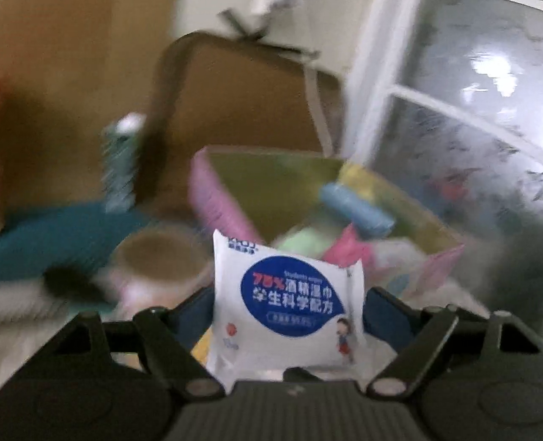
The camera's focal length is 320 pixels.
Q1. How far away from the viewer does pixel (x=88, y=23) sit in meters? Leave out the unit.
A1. 0.311

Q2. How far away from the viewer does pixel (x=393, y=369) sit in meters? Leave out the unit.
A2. 0.063

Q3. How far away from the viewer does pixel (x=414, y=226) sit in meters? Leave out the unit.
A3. 0.466

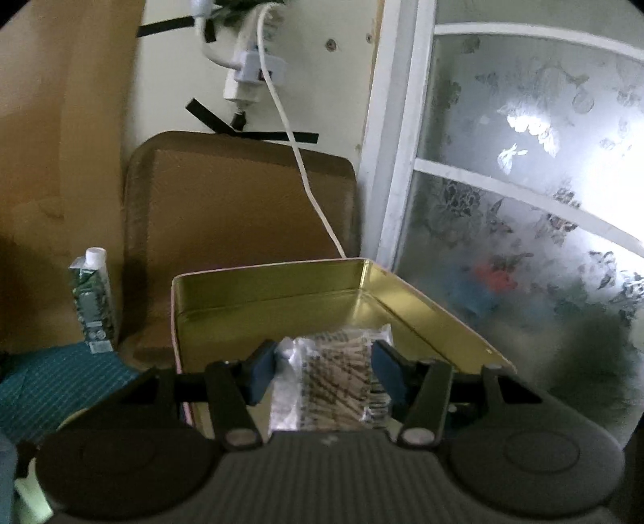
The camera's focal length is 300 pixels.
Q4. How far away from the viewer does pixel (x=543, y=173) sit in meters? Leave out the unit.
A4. 0.320

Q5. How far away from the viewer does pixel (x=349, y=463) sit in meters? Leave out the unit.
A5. 0.050

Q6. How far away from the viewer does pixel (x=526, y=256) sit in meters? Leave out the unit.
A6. 0.368

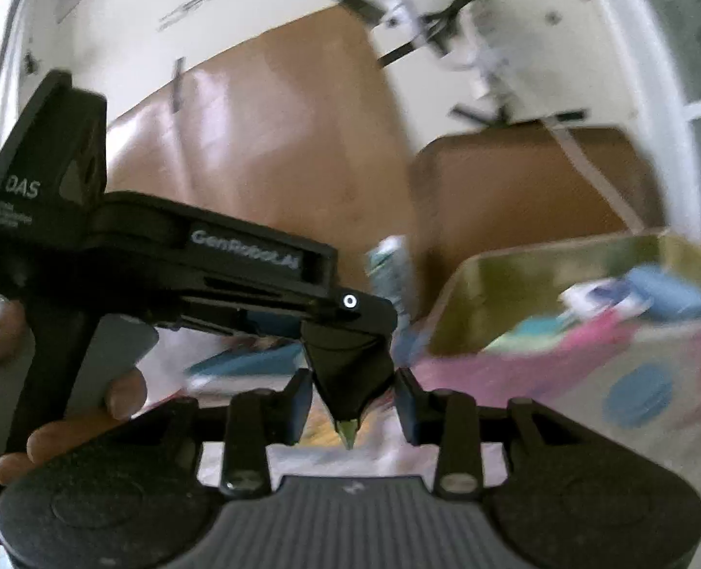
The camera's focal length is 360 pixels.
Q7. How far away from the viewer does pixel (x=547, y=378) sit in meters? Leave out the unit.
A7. 0.178

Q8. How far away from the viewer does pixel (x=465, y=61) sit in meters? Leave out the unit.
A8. 0.406

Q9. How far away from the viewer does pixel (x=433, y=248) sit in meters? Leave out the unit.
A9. 0.531

